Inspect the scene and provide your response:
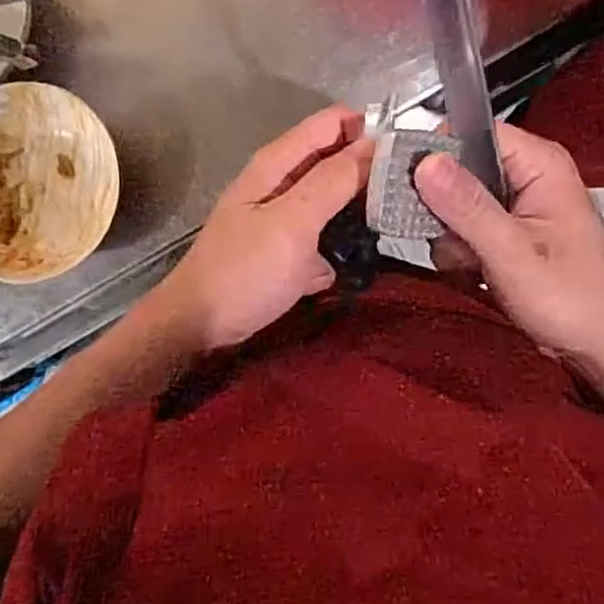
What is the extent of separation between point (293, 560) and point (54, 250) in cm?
38.3

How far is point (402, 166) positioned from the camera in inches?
10.48

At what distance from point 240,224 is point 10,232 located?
398mm

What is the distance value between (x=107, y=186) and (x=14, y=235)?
10.1 centimetres

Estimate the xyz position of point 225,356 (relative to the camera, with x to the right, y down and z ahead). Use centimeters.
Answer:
(-3.6, 2.4, 30.8)

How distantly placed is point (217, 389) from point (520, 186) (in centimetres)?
16.4

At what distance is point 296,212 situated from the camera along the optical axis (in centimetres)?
28.1

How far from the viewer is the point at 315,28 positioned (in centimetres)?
57.1

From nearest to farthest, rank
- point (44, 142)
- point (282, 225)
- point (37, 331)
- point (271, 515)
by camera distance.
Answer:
point (282, 225), point (271, 515), point (44, 142), point (37, 331)

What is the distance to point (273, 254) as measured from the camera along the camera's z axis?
0.282m

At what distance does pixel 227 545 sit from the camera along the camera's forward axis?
303 millimetres

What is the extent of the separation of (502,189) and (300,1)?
355mm

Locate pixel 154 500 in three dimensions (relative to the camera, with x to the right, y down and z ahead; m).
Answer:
(-0.064, 0.084, 0.295)

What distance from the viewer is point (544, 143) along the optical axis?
29.3cm

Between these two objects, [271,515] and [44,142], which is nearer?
[271,515]

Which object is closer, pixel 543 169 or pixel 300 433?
pixel 543 169

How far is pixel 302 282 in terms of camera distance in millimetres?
290

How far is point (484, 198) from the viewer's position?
27.3 centimetres

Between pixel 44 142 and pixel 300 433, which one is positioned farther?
pixel 44 142

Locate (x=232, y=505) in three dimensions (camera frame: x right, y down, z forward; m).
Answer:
(-0.031, 0.088, 0.305)

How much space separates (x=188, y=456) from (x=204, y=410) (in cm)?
2.1

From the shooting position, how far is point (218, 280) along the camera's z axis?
28.7cm

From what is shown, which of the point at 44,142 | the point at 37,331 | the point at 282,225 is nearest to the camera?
the point at 282,225
